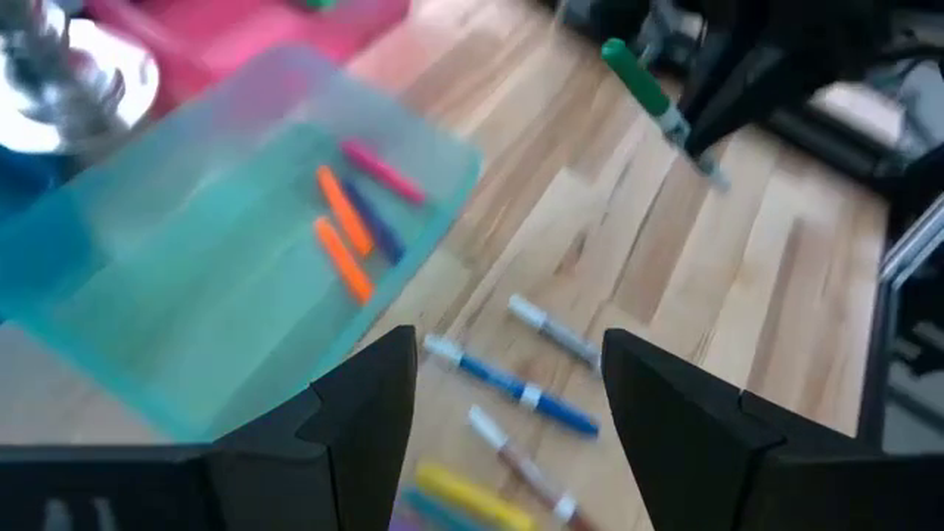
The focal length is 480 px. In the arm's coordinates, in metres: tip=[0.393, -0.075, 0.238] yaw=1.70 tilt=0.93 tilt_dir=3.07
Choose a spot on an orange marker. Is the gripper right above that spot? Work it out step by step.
Orange marker: pixel (351, 273)
Where the gripper would land: (399, 488)
Error right in the picture ≈ -0.047 m
Error up in the picture ≈ 0.139 m
Picture right, in the arm's axes = (cos(yaw), sin(yaw)) = (cos(1.70), sin(1.70)) = (-0.129, 0.992)
Picture up, in the arm's axes = (-sin(yaw), cos(yaw)) = (-0.992, -0.129)
Move = error right × picture right + error up × picture up = -0.047 × (-0.129, 0.992) + 0.139 × (-0.992, -0.129) = (-0.132, -0.065) m
New position = tip + move = (0.393, -0.075) + (-0.132, -0.065) = (0.261, -0.140) m
Distance to move = √((-0.132)² + (-0.065)²) = 0.147 m
Lined up (within 0.02 m)? 0.147 ≥ 0.02, so no
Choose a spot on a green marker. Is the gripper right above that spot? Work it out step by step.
Green marker: pixel (621, 59)
Where the gripper would land: (399, 488)
Error right in the picture ≈ 0.056 m
Error up in the picture ≈ 0.140 m
Picture right, in the arm's axes = (cos(yaw), sin(yaw)) = (cos(1.70), sin(1.70)) = (-0.129, 0.992)
Picture up, in the arm's axes = (-sin(yaw), cos(yaw)) = (-0.992, -0.129)
Move = error right × picture right + error up × picture up = 0.056 × (-0.129, 0.992) + 0.140 × (-0.992, -0.129) = (-0.146, 0.037) m
New position = tip + move = (0.393, -0.075) + (-0.146, 0.037) = (0.247, -0.038) m
Distance to move = √((-0.146)² + 0.037²) = 0.151 m
Lined up (within 0.02 m)? 0.151 ≥ 0.02, so no
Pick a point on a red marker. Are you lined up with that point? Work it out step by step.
Red marker: pixel (356, 149)
Where the gripper would land: (399, 488)
Error right in the picture ≈ -0.059 m
Error up in the picture ≈ 0.252 m
Picture right, in the arm's axes = (cos(yaw), sin(yaw)) = (cos(1.70), sin(1.70)) = (-0.129, 0.992)
Picture up, in the arm's axes = (-sin(yaw), cos(yaw)) = (-0.992, -0.129)
Move = error right × picture right + error up × picture up = -0.059 × (-0.129, 0.992) + 0.252 × (-0.992, -0.129) = (-0.242, -0.091) m
New position = tip + move = (0.393, -0.075) + (-0.242, -0.091) = (0.151, -0.166) m
Distance to move = √((-0.242)² + (-0.091)²) = 0.259 m
Lined up (within 0.02 m)? 0.259 ≥ 0.02, so no
